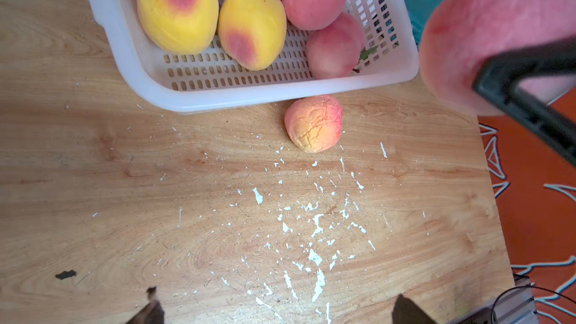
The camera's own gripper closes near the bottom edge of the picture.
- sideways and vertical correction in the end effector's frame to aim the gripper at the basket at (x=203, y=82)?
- Left 3.2 in / up 2.6 in.
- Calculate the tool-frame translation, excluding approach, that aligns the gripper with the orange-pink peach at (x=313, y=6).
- Right 1.8 in / up 5.4 in.
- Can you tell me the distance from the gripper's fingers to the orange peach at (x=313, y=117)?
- 8.6 in.
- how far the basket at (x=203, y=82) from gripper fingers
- 10.0 in.
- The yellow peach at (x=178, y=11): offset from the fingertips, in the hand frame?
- Left 3.2 in / up 4.9 in / forward 7.2 in.
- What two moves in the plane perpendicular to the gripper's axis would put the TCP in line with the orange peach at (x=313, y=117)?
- Right 2.0 in / up 1.3 in.
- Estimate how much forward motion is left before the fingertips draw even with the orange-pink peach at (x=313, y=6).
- 9.4 in.
